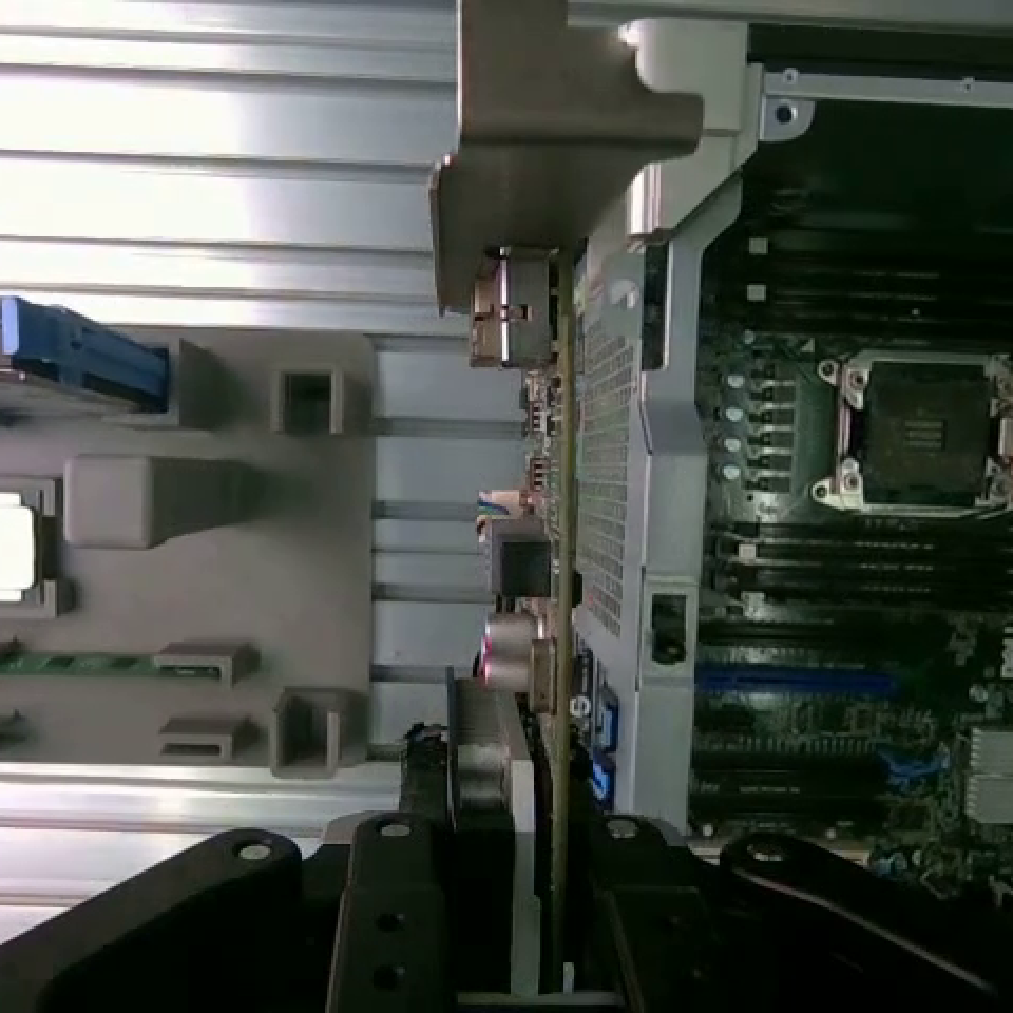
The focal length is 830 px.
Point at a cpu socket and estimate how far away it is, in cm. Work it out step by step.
Location: (925, 416)
Endpoints: (836, 428), (1011, 439)
Size in pixels = √((1011 - 836)² + (439 - 428)²) = 175 px
Real size ≈ 8.2 cm
Depth = focal length × real size / size in pixels = 830 × 8.2 / 175 = 38.9 cm
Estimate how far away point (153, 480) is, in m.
0.255
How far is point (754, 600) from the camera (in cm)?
37.7
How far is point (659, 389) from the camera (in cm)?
24.5
